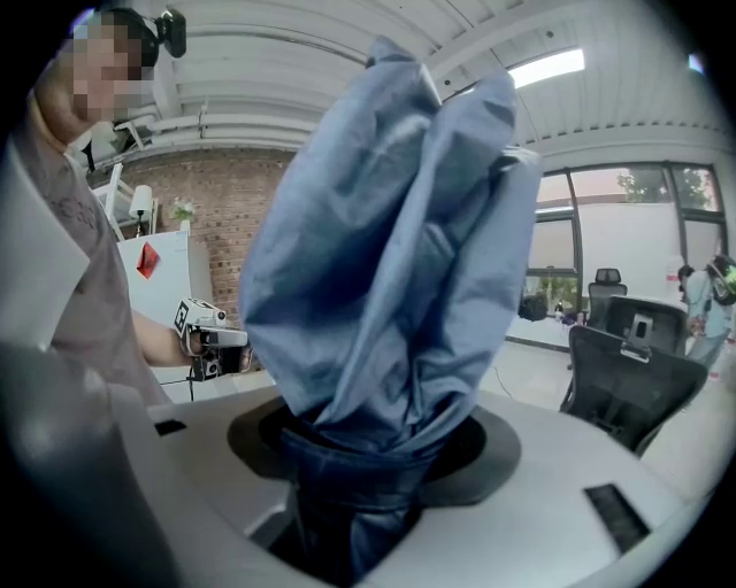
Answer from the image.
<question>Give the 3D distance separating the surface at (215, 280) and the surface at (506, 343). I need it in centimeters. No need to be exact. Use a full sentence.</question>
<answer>Measured point to point, the surface at (215, 280) and the surface at (506, 343) are 380 cm apart.</answer>
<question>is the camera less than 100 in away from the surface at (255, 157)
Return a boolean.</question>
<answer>true</answer>
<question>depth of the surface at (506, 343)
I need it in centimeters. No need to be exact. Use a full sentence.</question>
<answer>The camera is separated from the surface at (506, 343) by 231 cm.</answer>
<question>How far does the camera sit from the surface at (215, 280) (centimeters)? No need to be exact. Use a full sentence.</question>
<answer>The surface at (215, 280) has a depth from the camera of 122 cm.</answer>
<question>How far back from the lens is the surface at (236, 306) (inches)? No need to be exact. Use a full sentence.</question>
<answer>The estimated depth of the surface at (236, 306) from the camera is 53 in.</answer>
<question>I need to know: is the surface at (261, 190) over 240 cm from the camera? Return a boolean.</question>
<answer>false</answer>
